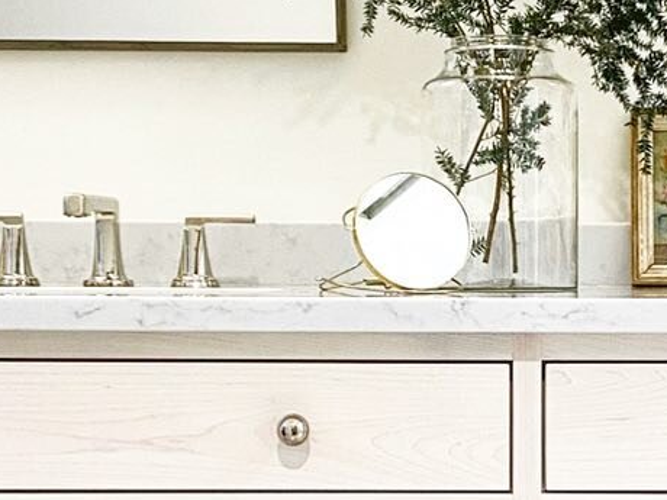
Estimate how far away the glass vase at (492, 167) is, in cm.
183.7
